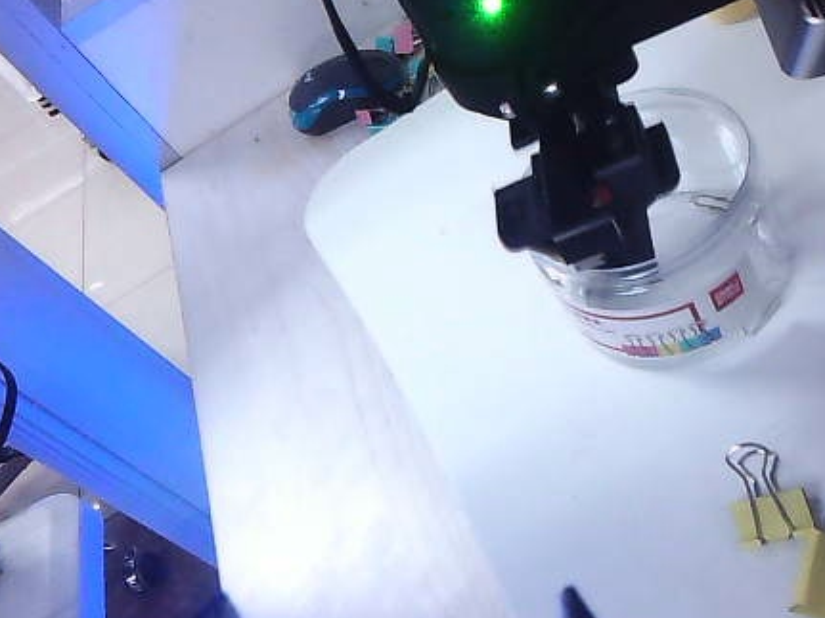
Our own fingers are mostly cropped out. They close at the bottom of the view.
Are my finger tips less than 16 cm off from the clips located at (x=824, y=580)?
No.
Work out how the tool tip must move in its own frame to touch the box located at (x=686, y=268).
The TCP reaches the box located at (x=686, y=268) after a tool-frame translation of 7.6 cm right, 8.3 cm down and 20.4 cm forward.
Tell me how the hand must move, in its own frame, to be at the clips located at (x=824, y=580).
Move the gripper 11.5 cm right, 15.3 cm down and 12.7 cm forward.
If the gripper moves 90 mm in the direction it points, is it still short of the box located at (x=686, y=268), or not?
Yes.
